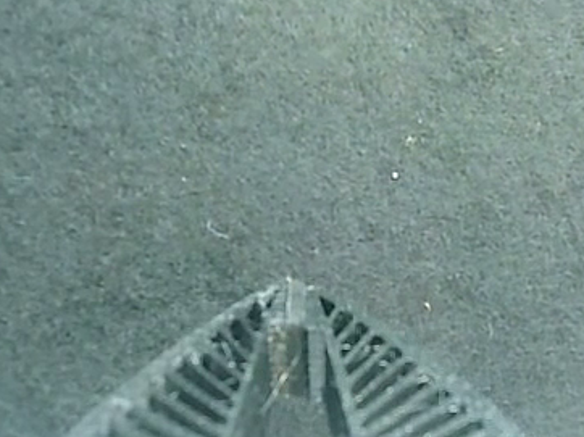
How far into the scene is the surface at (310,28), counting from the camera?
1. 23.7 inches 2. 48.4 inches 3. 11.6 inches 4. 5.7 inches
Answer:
4
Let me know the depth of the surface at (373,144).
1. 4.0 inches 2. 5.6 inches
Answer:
2
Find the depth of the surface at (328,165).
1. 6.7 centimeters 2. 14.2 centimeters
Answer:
2
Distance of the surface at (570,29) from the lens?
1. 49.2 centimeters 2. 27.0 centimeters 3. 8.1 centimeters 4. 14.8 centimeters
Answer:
4
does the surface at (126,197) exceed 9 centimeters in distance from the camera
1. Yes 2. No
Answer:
1
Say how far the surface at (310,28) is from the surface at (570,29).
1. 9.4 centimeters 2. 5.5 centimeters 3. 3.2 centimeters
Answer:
2
